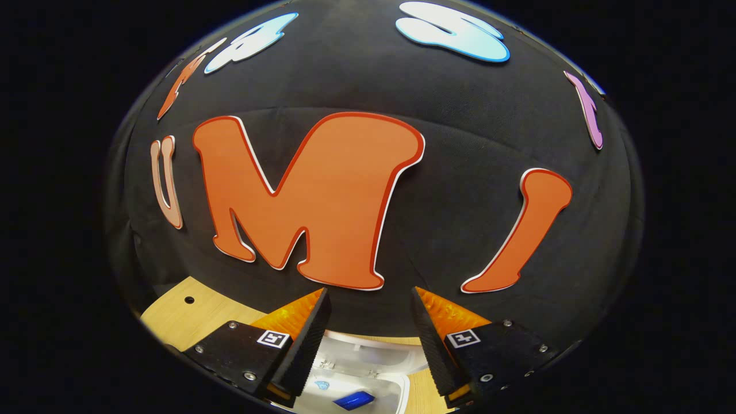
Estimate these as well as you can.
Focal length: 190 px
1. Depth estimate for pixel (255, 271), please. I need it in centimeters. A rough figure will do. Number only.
30
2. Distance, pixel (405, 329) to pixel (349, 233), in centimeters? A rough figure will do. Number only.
37
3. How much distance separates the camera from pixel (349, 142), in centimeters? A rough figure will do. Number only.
18
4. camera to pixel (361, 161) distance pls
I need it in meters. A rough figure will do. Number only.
0.19
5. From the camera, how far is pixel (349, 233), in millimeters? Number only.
227
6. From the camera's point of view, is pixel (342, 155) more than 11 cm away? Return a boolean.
True
